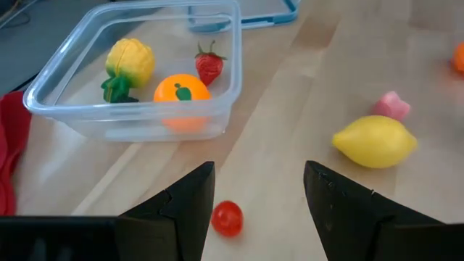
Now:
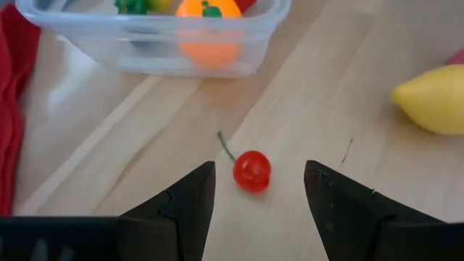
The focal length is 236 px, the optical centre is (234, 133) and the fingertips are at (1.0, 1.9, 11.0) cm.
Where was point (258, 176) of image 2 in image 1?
[232, 223]
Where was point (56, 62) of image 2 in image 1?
[46, 140]
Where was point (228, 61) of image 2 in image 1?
[200, 126]
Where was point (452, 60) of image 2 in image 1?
[372, 110]
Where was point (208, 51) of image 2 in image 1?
[182, 121]
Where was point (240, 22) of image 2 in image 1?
[205, 102]
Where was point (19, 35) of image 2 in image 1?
[14, 119]
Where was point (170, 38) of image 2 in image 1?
[149, 117]
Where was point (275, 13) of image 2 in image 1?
[231, 92]
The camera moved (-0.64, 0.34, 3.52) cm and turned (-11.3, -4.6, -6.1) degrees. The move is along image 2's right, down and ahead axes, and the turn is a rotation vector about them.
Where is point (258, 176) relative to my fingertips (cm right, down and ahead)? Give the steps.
In image 1: (232, 223)
Lens distortion: small
Corrected for the turn = (232, 223) rotated by (11.3, 4.6, 6.1) degrees = (244, 173)
Parallax in x = 244 - 258 = -14 px
Pixels from centre = 244 - 234 = 10 px
Depth = (focal length * move right - pixels from centre * move ahead) / parallax = (236 * (-0.64) - 10 * 3.52) / (-14) = (-151.04 - 35.2) / (-14) = -186.24 / (-14) = 13.3 cm
Right of the camera = (x - centre x) * depth / focal length = (258 - 234) * 13.3 / 236 = 1.4 cm
Down from the camera = (y - centre y) * depth / focal length = (176 - 133) * 13.3 / 236 = 2.4 cm
Offset = (right, down, depth) - fingertips = (1.4, 2.4, 13.3) - (1.0, 1.9, 11.0) = (0.4, 0.5, 2.3) cm
Would closing now pinch that exact spot? no
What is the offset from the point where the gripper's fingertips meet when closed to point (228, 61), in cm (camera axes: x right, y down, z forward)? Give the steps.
In image 1: (200, 126)
Lens distortion: small, but the point shifts too little to triangulate reliably
Depth by eye ≈ 17.1 cm
Right of the camera = (x - centre x) * depth / focal length = (228 - 234) * 17.1 / 236 = -0.4 cm
Down from the camera = (y - centre y) * depth / focal length = (61 - 133) * 17.1 / 236 = -5.2 cm
Offset = (right, down, depth) - fingertips = (-0.4, -5.2, 17.1) - (1.0, 1.9, 11.0) = (-1.4, -7.1, 6.1) cm
Would closing now pinch that exact spot? no
